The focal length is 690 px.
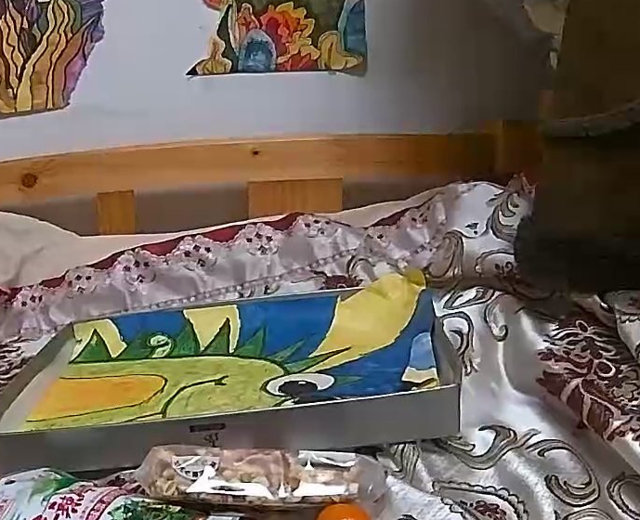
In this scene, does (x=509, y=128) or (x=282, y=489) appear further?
(x=509, y=128)

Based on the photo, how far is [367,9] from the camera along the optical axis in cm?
91.5

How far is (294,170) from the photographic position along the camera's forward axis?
88.0cm

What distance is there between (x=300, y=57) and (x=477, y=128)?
0.838ft

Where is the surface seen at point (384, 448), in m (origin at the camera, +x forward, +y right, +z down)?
(0.458, 0.045, 0.126)

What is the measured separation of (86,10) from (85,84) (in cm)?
10.4

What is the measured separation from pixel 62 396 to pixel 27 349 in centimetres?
12.2

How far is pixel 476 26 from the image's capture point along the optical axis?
3.074 ft

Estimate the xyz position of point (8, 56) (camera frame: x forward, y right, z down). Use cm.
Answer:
(85.2, -40.4, -29.5)

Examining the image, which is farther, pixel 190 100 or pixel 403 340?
pixel 190 100

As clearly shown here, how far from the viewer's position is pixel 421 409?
1.448ft

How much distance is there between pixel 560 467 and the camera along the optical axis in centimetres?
42.1

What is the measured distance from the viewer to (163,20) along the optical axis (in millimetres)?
879

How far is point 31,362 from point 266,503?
0.317 m

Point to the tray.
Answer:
(222, 431)

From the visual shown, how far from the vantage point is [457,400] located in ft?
1.444

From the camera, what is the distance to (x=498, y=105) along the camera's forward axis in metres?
0.962

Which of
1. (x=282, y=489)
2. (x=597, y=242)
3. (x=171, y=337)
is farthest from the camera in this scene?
(x=171, y=337)
